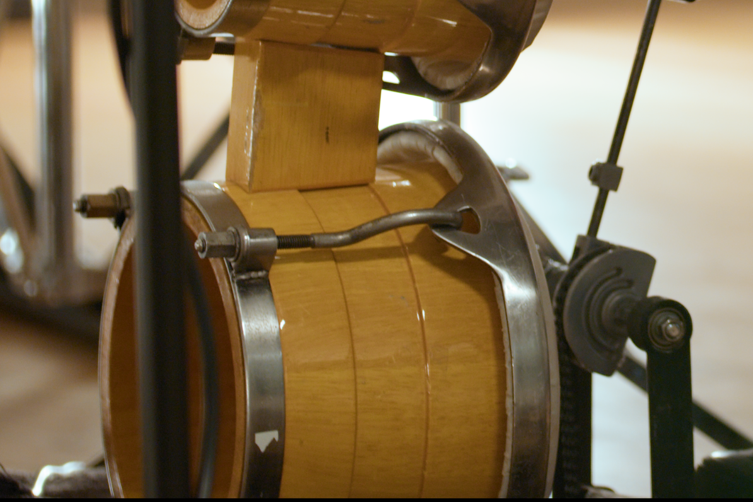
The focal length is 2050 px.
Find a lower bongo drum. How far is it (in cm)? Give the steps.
Location: (362, 337)
Edge pixels: (100, 374), (551, 311)
Size in pixels = √((551 − 100)² + (374 − 311)²) = 455 px
True size ≈ 19.1 cm
Depth = focal length × true size / size in pixels = 2050 × 19.1 / 455 = 86.1 cm
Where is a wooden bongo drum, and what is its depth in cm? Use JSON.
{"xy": [315, 16], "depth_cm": 85.3}
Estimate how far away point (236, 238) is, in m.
0.83
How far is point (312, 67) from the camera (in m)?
0.89
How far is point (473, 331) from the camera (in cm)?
86.6
